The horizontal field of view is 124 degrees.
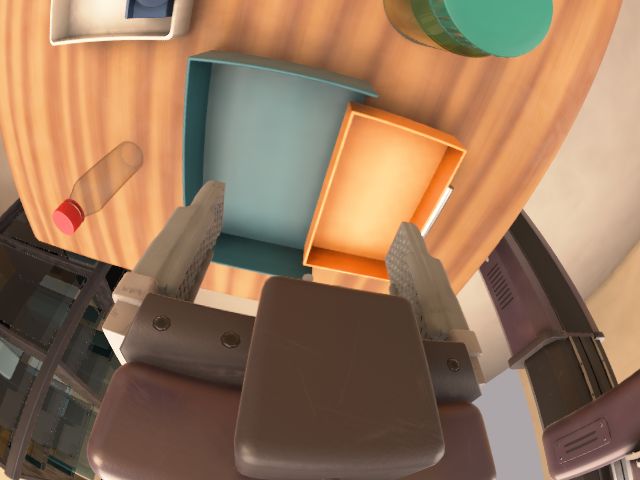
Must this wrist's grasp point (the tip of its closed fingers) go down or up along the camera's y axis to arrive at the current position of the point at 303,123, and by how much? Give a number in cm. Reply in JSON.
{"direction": "up", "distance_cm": 10.3}

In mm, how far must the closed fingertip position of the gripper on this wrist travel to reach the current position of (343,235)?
186

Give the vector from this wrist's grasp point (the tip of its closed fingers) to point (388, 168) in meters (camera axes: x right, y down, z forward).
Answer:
(0.073, -0.062, 0.125)

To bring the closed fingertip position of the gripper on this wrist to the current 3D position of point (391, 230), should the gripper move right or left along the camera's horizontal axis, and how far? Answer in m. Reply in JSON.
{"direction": "right", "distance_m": 0.088}

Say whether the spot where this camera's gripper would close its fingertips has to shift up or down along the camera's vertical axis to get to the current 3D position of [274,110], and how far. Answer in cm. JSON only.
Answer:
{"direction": "up", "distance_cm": 11.4}

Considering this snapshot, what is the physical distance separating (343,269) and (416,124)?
17.9 cm

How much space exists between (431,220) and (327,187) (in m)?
0.117

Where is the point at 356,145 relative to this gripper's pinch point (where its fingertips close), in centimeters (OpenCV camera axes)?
(4.0, -8.0, 11.0)

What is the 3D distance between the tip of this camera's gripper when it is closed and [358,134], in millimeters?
142

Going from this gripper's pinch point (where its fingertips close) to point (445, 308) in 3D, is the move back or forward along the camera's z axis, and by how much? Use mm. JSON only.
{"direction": "back", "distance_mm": 52}

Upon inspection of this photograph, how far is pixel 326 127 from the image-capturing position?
0.886 feet

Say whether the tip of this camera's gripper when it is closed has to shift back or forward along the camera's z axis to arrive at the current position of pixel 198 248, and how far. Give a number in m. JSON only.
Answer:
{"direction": "back", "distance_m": 0.044}

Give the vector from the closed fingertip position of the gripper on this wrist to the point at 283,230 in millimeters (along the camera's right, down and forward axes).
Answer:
(-39, -2, 198)

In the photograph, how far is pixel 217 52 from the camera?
8.25 inches

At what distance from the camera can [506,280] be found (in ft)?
1.587

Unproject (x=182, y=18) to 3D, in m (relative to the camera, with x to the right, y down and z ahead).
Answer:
(-0.117, -0.188, 0.182)

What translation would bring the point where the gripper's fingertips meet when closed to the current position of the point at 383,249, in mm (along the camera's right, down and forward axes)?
(82, 21, 196)

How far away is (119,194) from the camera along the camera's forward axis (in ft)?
1.071

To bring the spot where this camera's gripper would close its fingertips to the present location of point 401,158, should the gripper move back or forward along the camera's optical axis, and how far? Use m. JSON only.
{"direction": "forward", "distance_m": 0.116}

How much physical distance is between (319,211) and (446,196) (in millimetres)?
128
